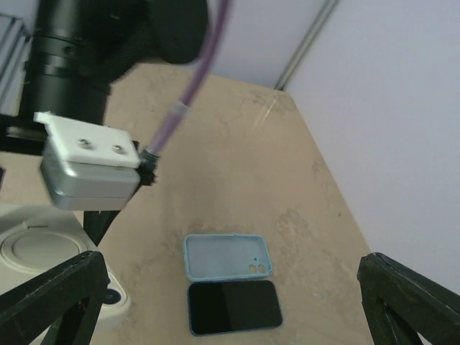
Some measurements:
Input: Could you tell me whether the black phone would fit into a gap 30 millimeters wide?
(a) Yes
(b) No
Output: b
Input: Is the light blue case farther from the camera than the black phone, or is it the other way around?
(a) the light blue case
(b) the black phone
Output: a
Input: Width of the light blue case please.
(a) 116 millimeters
(b) 79 millimeters
Output: b
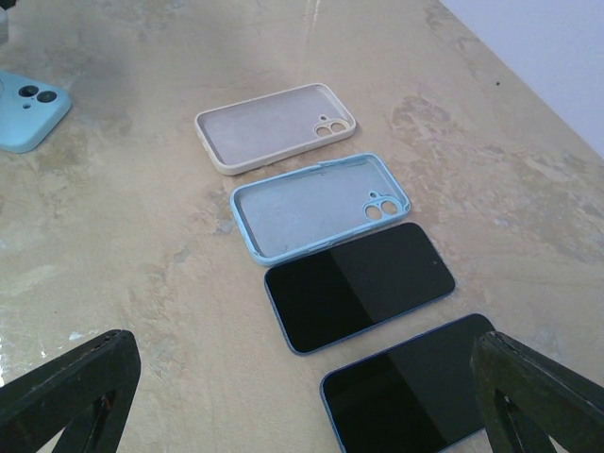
Input: Could you tell me whether the bare black phone at (334, 293) would fit into a gap 200 millimeters wide?
(a) No
(b) Yes
Output: b
Input: Is the bare black phone at (334, 293) farther from the camera than the white case at (246, 136), or is it the other way around?
(a) the white case
(b) the bare black phone
Output: a
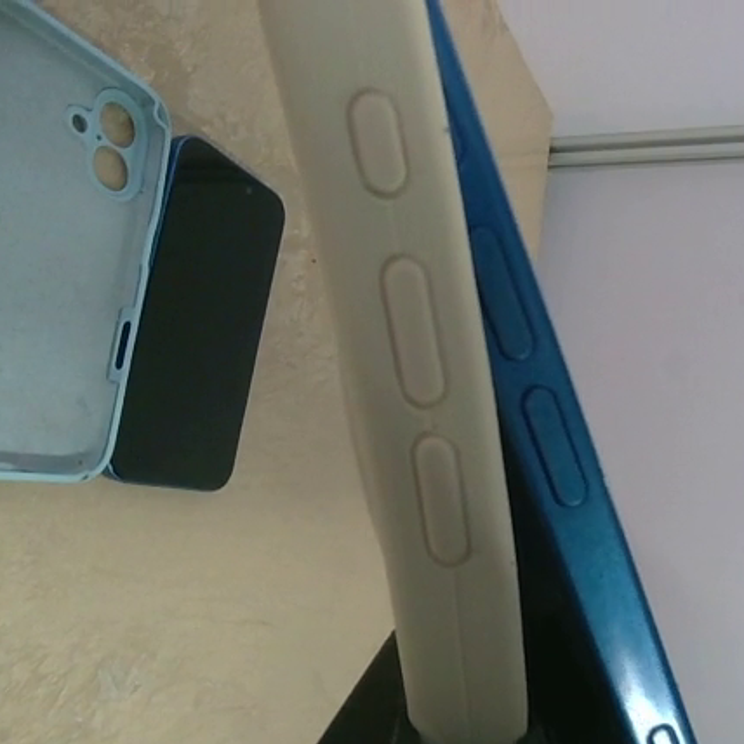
Input: Is the bare black phone farther from the camera than the light blue case at (26, 259), or is it the other way around?
(a) the light blue case
(b) the bare black phone
Output: b
